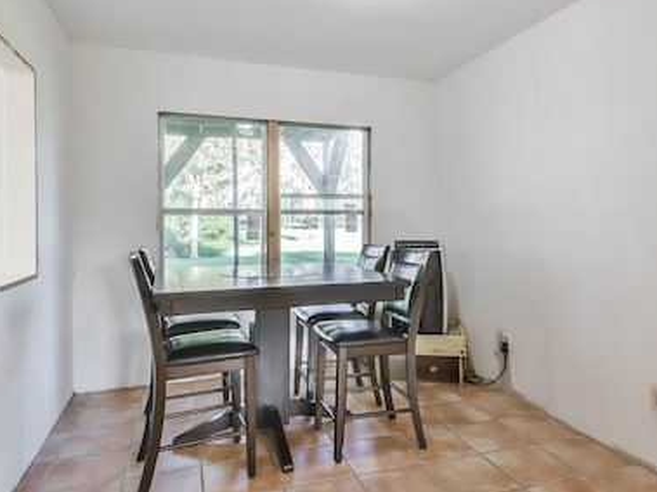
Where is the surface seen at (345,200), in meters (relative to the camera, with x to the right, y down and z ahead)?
(0.15, -0.38, 3.92)

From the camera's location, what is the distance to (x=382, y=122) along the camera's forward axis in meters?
3.90

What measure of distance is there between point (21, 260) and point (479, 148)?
9.35 ft

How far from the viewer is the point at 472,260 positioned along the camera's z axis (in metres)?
3.51

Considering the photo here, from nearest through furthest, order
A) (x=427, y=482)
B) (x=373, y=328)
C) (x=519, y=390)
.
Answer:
(x=427, y=482), (x=373, y=328), (x=519, y=390)

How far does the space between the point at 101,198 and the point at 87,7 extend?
1.21 meters

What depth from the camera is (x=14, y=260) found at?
2.30m

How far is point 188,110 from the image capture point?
3.44 meters

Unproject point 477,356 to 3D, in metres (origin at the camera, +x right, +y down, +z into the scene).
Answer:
(1.10, 0.80, 3.48)

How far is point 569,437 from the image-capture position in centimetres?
251

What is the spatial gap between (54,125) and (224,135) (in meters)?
1.14

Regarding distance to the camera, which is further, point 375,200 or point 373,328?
point 375,200

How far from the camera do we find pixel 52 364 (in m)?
2.75

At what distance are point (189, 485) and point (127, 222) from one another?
1897 millimetres

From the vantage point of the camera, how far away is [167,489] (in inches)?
82.6

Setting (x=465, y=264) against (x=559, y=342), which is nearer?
(x=559, y=342)

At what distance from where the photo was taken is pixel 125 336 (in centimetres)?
339

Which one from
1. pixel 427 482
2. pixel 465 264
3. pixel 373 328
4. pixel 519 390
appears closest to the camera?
pixel 427 482

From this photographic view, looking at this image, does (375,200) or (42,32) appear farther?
(375,200)

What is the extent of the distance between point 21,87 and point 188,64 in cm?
131

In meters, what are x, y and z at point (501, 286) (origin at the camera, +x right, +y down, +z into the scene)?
(1.17, 0.27, 3.18)

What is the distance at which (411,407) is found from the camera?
2416 mm

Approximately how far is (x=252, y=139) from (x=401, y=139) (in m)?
1.23
